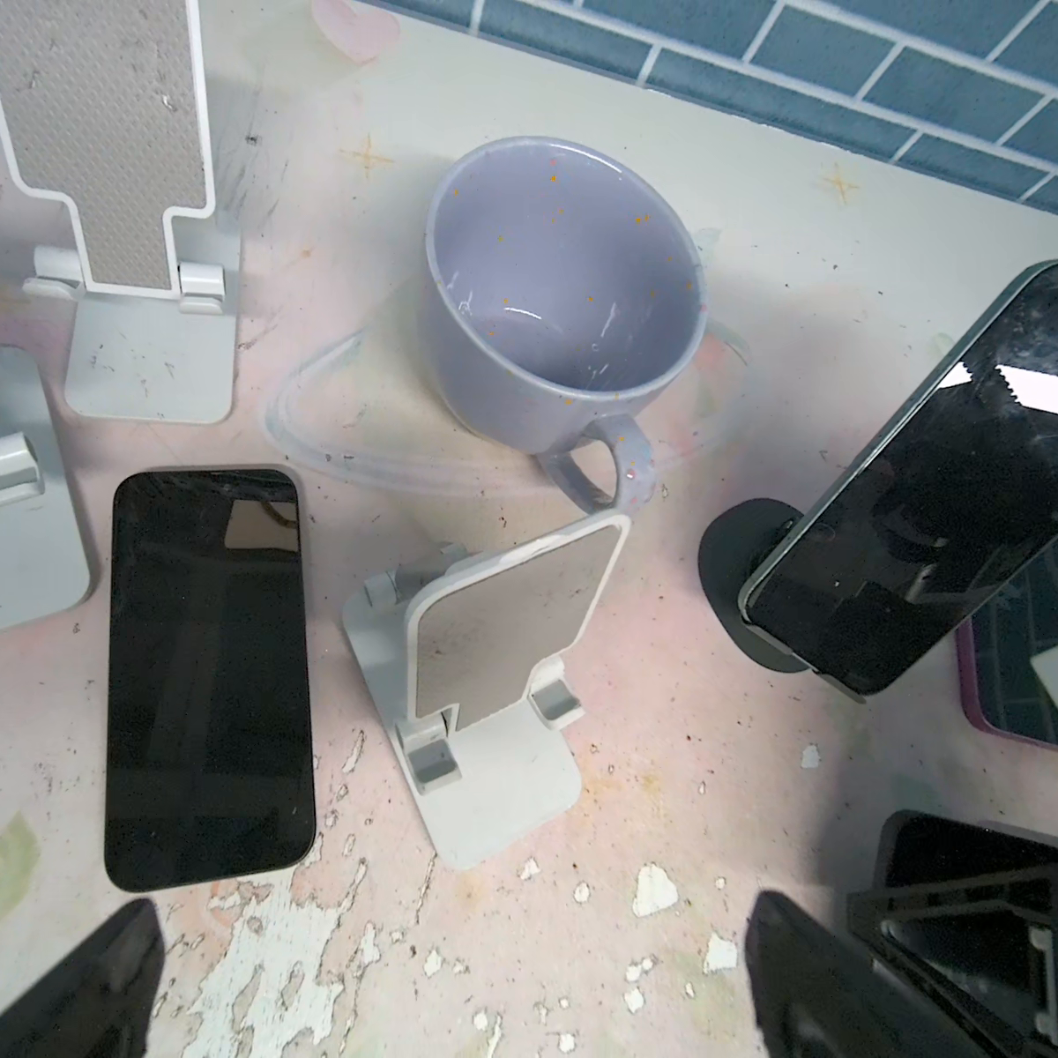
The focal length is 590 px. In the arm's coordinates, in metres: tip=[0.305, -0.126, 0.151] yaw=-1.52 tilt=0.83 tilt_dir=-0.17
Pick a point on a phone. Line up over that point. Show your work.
Phone: pixel (211, 736)
Where the gripper would land: (355, 852)
Gap right in the picture ≈ -0.056 m
Gap up in the picture ≈ 0.039 m
Picture right, in the arm's axes = (cos(yaw), sin(yaw)) = (cos(-1.52), sin(-1.52)) = (0.051, -0.999)
Picture up, in the arm's axes = (-sin(yaw), cos(yaw)) = (0.999, 0.051)
Move = gap right × picture right + gap up × picture up = -0.056 × (0.051, -0.999) + 0.039 × (0.999, 0.051) = (0.036, 0.058) m
New position = tip + move = (0.305, -0.126) + (0.036, 0.058) = (0.341, -0.068) m
Distance to move = √(0.036² + 0.058²) = 0.068 m
Lined up already (within 0.02 m)? 0.068 ≥ 0.02, so no
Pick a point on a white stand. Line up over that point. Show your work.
White stand: pixel (458, 629)
Where the gripper would land: (355, 852)
Gap right in the picture ≈ 0.013 m
Gap up in the picture ≈ 0.055 m
Picture right, in the arm's axes = (cos(yaw), sin(yaw)) = (cos(-1.52), sin(-1.52)) = (0.051, -0.999)
Picture up, in the arm's axes = (-sin(yaw), cos(yaw)) = (0.999, 0.051)
Move = gap right × picture right + gap up × picture up = 0.013 × (0.051, -0.999) + 0.055 × (0.999, 0.051) = (0.056, -0.010) m
New position = tip + move = (0.305, -0.126) + (0.056, -0.010) = (0.361, -0.136) m
Distance to move = √(0.056² + (-0.010)²) = 0.057 m
Lined up already (within 0.02 m)? 0.057 ≥ 0.02, so no
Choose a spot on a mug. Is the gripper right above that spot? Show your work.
Mug: pixel (563, 314)
Where the gripper would land: (355, 852)
Gap right in the picture ≈ 0.090 m
Gap up in the picture ≈ 0.233 m
Picture right, in the arm's axes = (cos(yaw), sin(yaw)) = (cos(-1.52), sin(-1.52)) = (0.051, -0.999)
Picture up, in the arm's axes = (-sin(yaw), cos(yaw)) = (0.999, 0.051)
Move = gap right × picture right + gap up × picture up = 0.090 × (0.051, -0.999) + 0.233 × (0.999, 0.051) = (0.237, -0.078) m
New position = tip + move = (0.305, -0.126) + (0.237, -0.078) = (0.542, -0.204) m
Distance to move = √(0.237² + (-0.078)²) = 0.250 m
Lined up (within 0.02 m)? 0.250 ≥ 0.02, so no
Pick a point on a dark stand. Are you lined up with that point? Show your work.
Dark stand: pixel (751, 526)
Where the gripper would land: (355, 852)
Gap right in the picture ≈ 0.196 m
Gap up in the picture ≈ 0.141 m
Picture right, in the arm's axes = (cos(yaw), sin(yaw)) = (cos(-1.52), sin(-1.52)) = (0.051, -0.999)
Picture up, in the arm's axes = (-sin(yaw), cos(yaw)) = (0.999, 0.051)
Move = gap right × picture right + gap up × picture up = 0.196 × (0.051, -0.999) + 0.141 × (0.999, 0.051) = (0.151, -0.189) m
New position = tip + move = (0.305, -0.126) + (0.151, -0.189) = (0.456, -0.315) m
Distance to move = √(0.151² + (-0.189)²) = 0.242 m
Lined up (within 0.02 m)? 0.242 ≥ 0.02, so no
